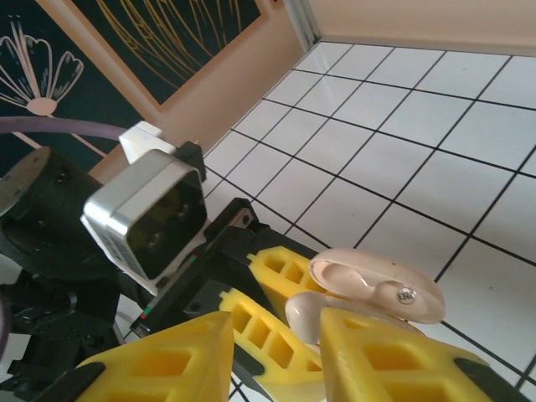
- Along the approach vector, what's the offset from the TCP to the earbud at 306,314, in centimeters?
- ~2.4 centimeters
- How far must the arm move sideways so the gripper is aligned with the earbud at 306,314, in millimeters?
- 12 millimeters right
